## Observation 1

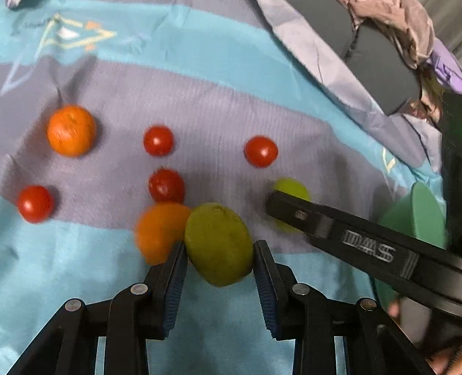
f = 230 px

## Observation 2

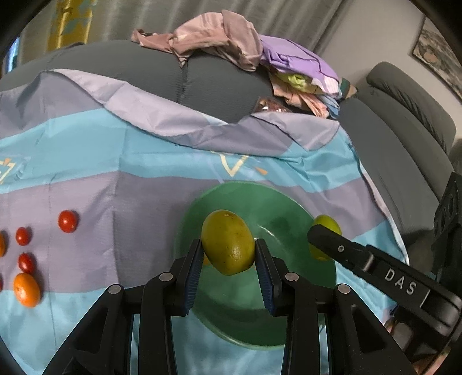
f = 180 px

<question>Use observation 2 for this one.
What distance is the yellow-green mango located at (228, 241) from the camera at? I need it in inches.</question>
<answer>4.1</answer>
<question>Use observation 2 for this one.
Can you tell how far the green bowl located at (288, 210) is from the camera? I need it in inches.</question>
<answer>10.2</answer>
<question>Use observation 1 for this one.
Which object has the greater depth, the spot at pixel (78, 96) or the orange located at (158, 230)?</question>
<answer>spot at pixel (78, 96)</answer>
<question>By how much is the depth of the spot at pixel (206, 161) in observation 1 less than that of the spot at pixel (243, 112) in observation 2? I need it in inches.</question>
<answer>10.8</answer>
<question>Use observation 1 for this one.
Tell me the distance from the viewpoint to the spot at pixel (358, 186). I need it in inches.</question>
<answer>10.7</answer>
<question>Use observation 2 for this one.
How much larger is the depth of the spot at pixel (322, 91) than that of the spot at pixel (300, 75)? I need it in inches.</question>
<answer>2.7</answer>
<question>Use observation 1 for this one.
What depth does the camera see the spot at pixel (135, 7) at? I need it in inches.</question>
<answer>11.8</answer>
